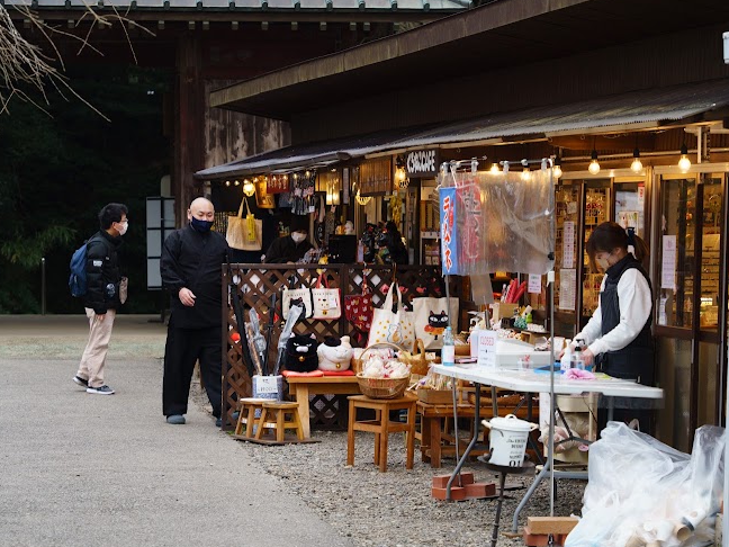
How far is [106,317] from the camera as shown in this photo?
1401 centimetres

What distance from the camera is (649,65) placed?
993 centimetres

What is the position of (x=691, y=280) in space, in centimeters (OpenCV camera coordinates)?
(228, 5, 963)

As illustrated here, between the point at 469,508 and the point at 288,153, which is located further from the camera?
the point at 288,153

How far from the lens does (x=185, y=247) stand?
12110 millimetres

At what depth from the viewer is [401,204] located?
14.5 m

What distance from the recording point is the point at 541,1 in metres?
9.50

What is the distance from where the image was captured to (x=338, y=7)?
1912 centimetres

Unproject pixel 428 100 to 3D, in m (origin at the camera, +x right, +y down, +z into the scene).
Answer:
(0.65, -1.76, 14.04)

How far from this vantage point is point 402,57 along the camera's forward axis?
1237 cm

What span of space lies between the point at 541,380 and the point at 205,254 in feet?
16.1

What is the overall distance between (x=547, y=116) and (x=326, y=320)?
3.19m

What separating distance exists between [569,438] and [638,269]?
1133 millimetres

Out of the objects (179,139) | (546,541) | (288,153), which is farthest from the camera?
(179,139)

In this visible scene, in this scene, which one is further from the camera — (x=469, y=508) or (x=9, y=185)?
(x=9, y=185)

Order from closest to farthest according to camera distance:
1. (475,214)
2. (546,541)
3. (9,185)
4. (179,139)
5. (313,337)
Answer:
(546,541)
(475,214)
(313,337)
(179,139)
(9,185)

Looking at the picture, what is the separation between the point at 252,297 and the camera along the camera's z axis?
468 inches

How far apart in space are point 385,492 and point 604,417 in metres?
1.54

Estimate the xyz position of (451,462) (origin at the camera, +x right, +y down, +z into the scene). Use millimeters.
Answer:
(662, 1431, 10451)

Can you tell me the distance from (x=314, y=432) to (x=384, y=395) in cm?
227

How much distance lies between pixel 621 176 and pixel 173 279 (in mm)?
4041

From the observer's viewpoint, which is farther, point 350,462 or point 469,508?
point 350,462

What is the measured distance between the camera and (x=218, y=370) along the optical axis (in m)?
12.2
